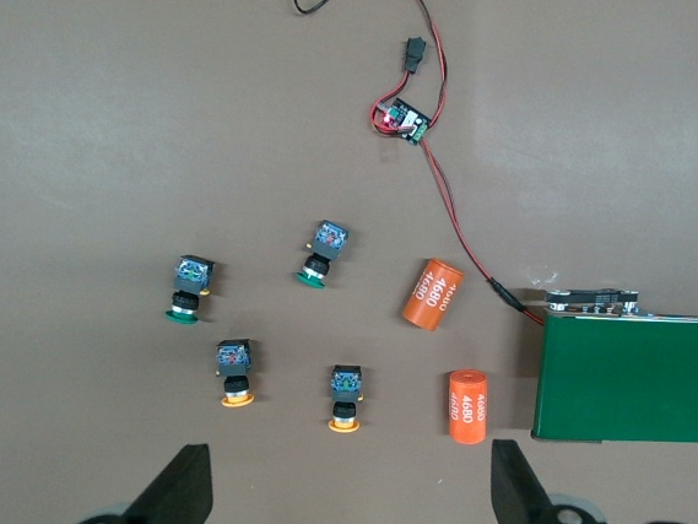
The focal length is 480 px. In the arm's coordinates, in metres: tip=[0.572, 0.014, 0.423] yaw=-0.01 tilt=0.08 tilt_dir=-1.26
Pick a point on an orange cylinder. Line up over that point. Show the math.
Orange cylinder: at (438, 282)
Where the gripper would land: (367, 266)
Error right in the picture: about 0.083 m
Error up in the picture: about -0.014 m
Picture right, in the arm's axes = (cos(yaw), sin(yaw)) = (cos(-0.01), sin(-0.01)) = (1.000, -0.010)
Picture up, in the arm's axes = (-sin(yaw), cos(yaw)) = (0.010, 1.000)
Move = error right * picture right + error up * picture up = 0.083 * (1.000, -0.010) + (-0.014) * (0.010, 1.000) = (0.083, -0.015) m
Target = tip + move = (0.572, 0.014) + (0.083, -0.015) = (0.655, -0.001) m
Distance to move = sqrt(0.083^2 + (-0.015)^2) = 0.084 m
Lined up already (within 0.02 m)? 0.084 >= 0.02, so no
